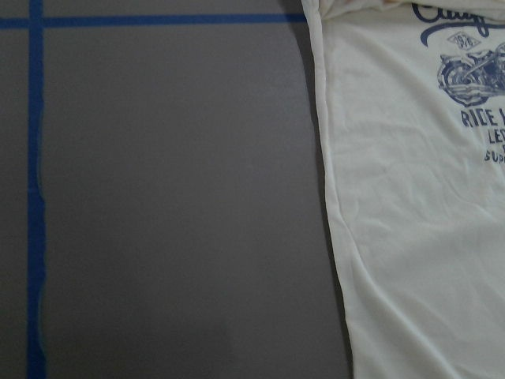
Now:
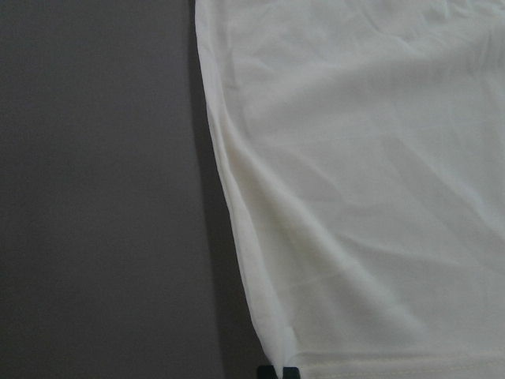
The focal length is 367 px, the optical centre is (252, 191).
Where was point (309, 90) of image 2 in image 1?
[419, 245]
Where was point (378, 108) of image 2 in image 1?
[469, 259]
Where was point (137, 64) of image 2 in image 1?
[291, 223]
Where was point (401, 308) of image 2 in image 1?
out of view
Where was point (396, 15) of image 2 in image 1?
[471, 186]
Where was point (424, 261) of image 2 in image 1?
out of view
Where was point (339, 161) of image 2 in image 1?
[448, 303]
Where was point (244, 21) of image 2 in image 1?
[365, 189]
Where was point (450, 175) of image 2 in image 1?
out of view
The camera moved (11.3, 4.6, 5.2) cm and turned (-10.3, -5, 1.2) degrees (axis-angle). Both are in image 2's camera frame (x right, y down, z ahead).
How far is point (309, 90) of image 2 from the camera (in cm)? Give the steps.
In image 1: (419, 245)
Lens distortion: small
Without the rotation = (419, 245) rotated by (10.3, 5, -1.2) degrees = (458, 176)
Parallax in x = 458 - 309 = 149 px
Pixels from centre = 458 - 252 = 206 px
Depth = (focal length * move right - pixels from centre * move ahead) / parallax = (367 * 11.3 - 206 * 5.2) / 149 = (4147.1 - 1071.2) / 149 = 3075.9 / 149 = 20.6 cm
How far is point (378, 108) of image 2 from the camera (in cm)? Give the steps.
In image 1: (469, 259)
Lens distortion: small
Without the rotation = (469, 259) rotated by (10.3, 5, -1.2) degrees = (511, 189)
Parallax in x = 511 - 378 = 133 px
Pixels from centre = 511 - 252 = 259 px
Depth = (focal length * move right - pixels from centre * move ahead) / parallax = (367 * 11.3 - 259 * 5.2) / 133 = (4147.1 - 1346.8) / 133 = 2800.3 / 133 = 21.1 cm
